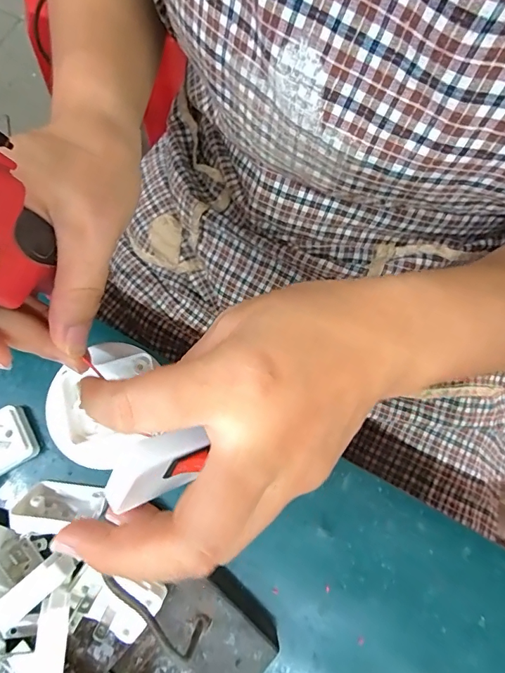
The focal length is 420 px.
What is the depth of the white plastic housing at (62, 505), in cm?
25.5
